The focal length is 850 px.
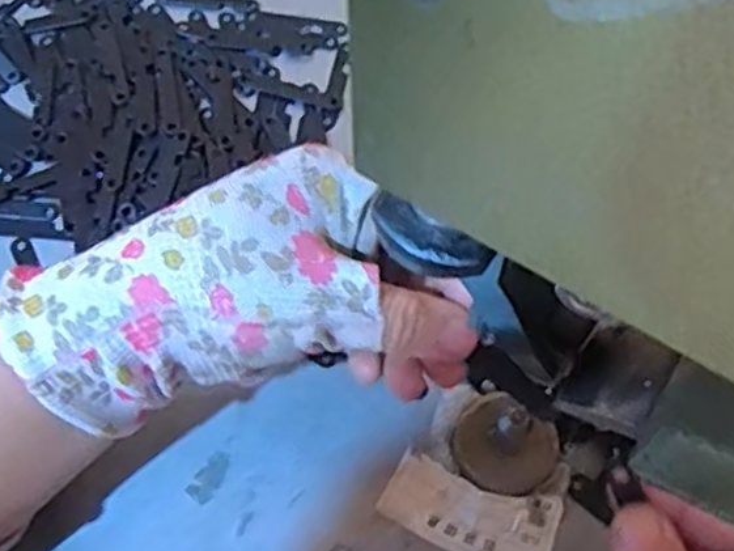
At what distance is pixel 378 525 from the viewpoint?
33.4 cm

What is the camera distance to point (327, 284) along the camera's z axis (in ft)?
0.845

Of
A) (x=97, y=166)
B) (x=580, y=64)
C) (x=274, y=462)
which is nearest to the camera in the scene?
(x=580, y=64)

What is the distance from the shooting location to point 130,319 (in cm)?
25.6

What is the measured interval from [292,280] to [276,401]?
0.114m

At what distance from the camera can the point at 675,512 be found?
0.248m

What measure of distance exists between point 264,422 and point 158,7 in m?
0.222

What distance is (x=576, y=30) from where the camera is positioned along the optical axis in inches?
3.22

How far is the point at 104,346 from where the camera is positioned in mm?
259

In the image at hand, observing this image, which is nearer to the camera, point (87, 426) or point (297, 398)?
point (87, 426)

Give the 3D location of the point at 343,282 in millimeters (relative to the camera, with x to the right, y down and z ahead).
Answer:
(-7, 2, 259)

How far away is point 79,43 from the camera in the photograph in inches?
16.81

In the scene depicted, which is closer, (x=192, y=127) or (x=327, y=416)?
(x=327, y=416)

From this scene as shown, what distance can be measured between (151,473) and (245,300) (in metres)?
0.126

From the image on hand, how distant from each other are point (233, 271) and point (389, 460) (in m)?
0.129

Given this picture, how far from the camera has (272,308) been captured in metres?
0.252

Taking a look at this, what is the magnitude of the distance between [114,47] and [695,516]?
0.336 m

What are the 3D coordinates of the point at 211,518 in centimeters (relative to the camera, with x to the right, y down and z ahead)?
(-6.0, 9.5, 33.6)

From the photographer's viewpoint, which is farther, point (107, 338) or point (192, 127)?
point (192, 127)

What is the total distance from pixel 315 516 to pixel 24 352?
0.133m

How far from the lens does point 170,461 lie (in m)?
0.345

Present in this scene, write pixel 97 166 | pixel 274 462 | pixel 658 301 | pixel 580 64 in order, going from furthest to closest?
pixel 97 166 → pixel 274 462 → pixel 658 301 → pixel 580 64

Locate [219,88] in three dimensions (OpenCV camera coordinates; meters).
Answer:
(-0.071, -0.090, 0.418)
